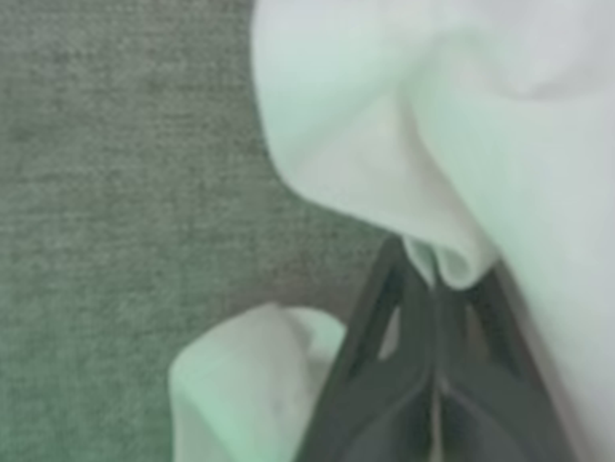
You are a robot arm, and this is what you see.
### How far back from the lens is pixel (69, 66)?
10.3 cm

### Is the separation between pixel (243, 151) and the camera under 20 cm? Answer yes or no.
yes

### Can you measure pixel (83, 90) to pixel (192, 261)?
2.5 cm

